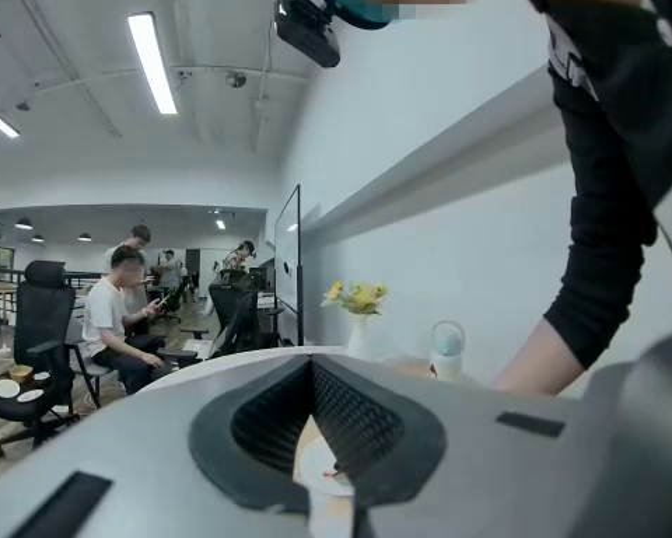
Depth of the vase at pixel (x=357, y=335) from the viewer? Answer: 74.7 cm
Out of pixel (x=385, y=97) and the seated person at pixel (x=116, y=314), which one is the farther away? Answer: the seated person at pixel (x=116, y=314)
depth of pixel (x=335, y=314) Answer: 164.0 cm
